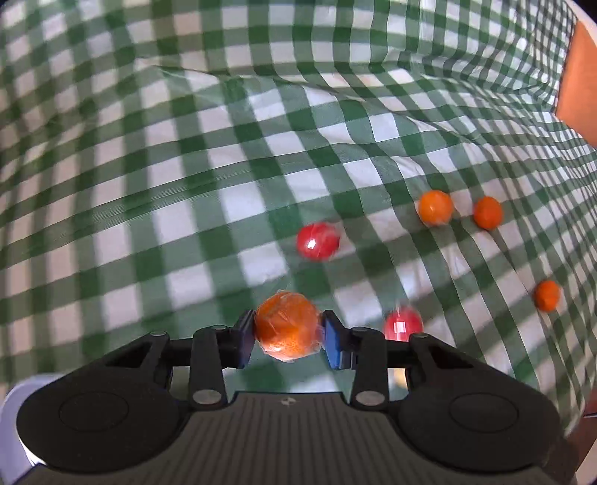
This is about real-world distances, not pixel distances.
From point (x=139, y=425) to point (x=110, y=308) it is one hundred seventy-seven millimetres.
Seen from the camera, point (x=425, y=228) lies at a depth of two hundred forty-nine millimetres.
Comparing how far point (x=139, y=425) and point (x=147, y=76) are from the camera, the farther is point (x=147, y=76).
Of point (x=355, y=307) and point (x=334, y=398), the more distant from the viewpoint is point (x=355, y=307).
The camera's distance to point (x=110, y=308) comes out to one hundred eighty-three millimetres.
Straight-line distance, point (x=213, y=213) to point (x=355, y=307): one hundred thirty-eight millimetres.
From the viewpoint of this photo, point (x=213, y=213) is two hundred twenty-five millimetres away.
